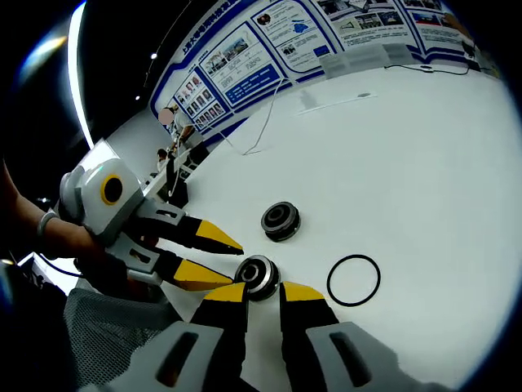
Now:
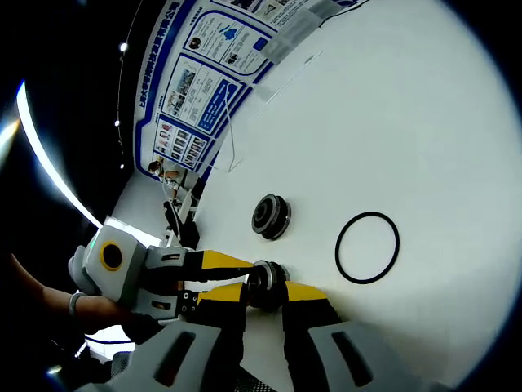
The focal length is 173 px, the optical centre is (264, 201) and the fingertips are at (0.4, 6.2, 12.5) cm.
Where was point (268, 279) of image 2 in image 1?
[265, 275]
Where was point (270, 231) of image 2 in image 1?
[277, 234]
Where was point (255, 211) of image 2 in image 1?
[269, 209]
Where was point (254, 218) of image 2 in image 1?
[267, 216]
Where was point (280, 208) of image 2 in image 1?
[295, 219]
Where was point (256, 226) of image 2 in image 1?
[266, 224]
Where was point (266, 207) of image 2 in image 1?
[282, 212]
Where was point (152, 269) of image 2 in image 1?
[142, 218]
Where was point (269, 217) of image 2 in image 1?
[282, 222]
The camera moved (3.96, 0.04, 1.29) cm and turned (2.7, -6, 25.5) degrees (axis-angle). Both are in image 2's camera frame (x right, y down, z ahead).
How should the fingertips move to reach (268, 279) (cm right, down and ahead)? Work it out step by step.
Match in image 1: (265, 275)
Lens distortion: small
Corrected for the turn = (265, 275) rotated by (-2.7, 6, -25.5) degrees = (318, 274)
Shift in x = 318 - 268 = 50 px
Pixels from centre = 318 - 264 = 54 px
Depth = (focal length * move right - pixels from centre * move ahead) / shift = (173 * 3.96 - 54 * 1.29) / 50 = (685.08 - 69.66) / 50 = 615.42 / 50 = 12.3 cm
Right of the camera: about 0.3 cm
Down from the camera: about 5.9 cm
Offset = (right, down, depth) - fingertips = (0.3, 5.9, 12.3) - (0.4, 6.2, 12.5) = (-0.1, -0.3, -0.2) cm
Between the fingers? yes
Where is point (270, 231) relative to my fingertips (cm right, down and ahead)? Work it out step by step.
Match in image 1: (277, 234)
Lens distortion: small
Corrected for the turn = (277, 234) rotated by (-2.7, 6, -25.5) degrees = (310, 230)
Shift in x = 310 - 270 = 40 px
Pixels from centre = 310 - 264 = 46 px
Depth = (focal length * move right - pixels from centre * move ahead) / shift = (173 * 3.96 - 46 * 1.29) / 40 = (685.08 - 59.34) / 40 = 625.74 / 40 = 15.6 cm
Right of the camera = (x - centre x) * depth / focal length = (270 - 264) * 15.6 / 173 = 0.5 cm
Down from the camera = (y - centre y) * depth / focal length = (231 - 201) * 15.6 / 173 = 2.7 cm
Offset = (right, down, depth) - fingertips = (0.5, 2.7, 15.6) - (0.4, 6.2, 12.5) = (0.1, -3.5, 3.1) cm
Between the fingers? no
